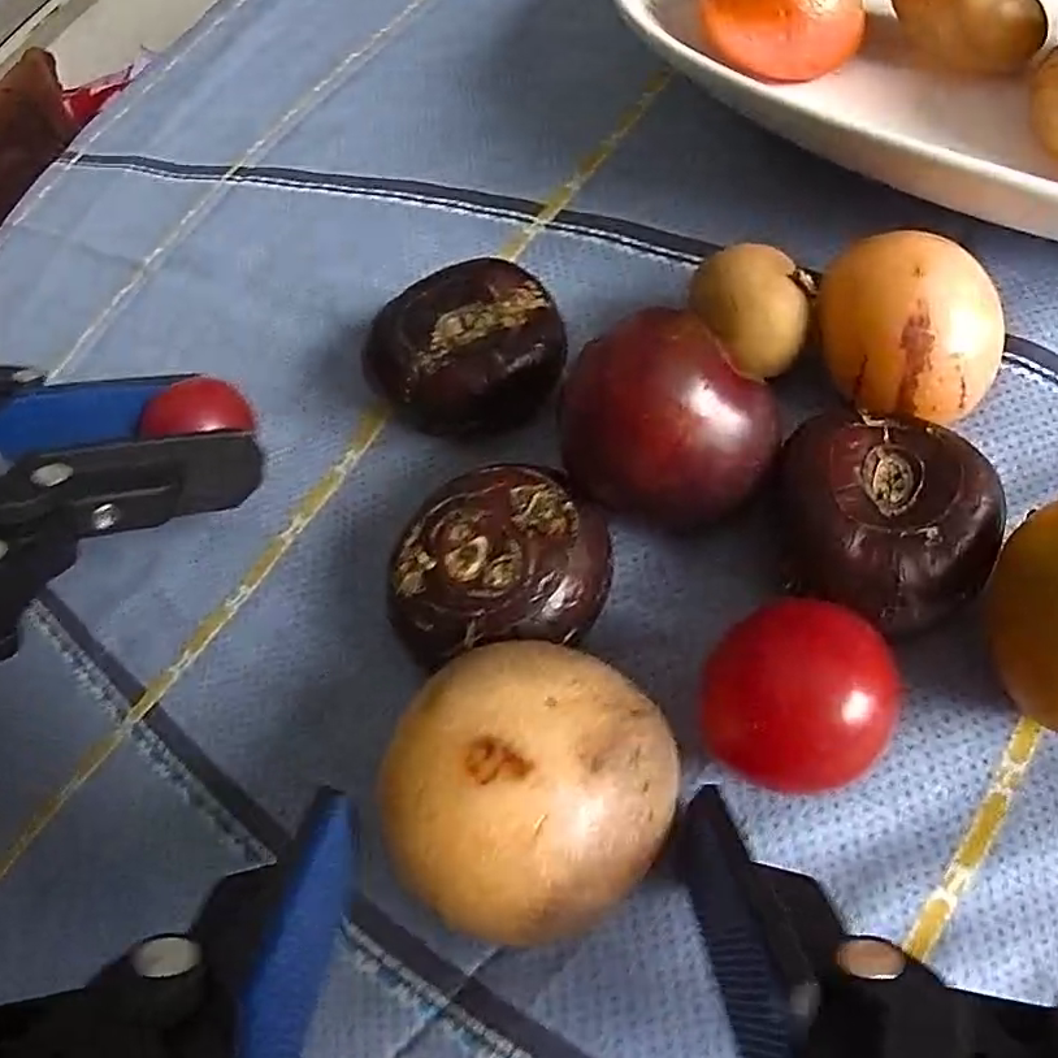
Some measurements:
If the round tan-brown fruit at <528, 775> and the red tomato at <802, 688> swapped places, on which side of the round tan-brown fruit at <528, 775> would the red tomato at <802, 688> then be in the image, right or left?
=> Left
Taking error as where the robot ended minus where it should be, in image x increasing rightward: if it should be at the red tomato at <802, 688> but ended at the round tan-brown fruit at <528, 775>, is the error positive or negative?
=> Negative
